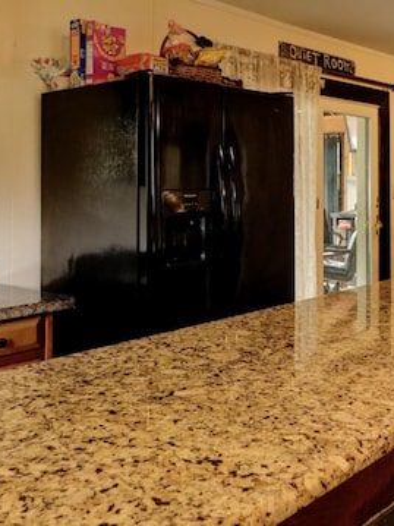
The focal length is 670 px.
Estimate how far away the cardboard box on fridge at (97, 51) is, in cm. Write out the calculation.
Edges: (96, 21), (96, 83)
True size: about 26.9 cm
Size in the image = 83 - 21 = 62 px
Depth = focal length * true size / size in the image = 670 * 26.9 / 62 = 290.7 cm
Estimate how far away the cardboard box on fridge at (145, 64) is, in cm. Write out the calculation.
Edges: (114, 65), (168, 62)
True size: about 22.6 cm
Size in the image = sqrt((168 - 114)^2 + (65 - 62)^2) = 54 px
Depth = focal length * true size / size in the image = 670 * 22.6 / 54 = 280.4 cm
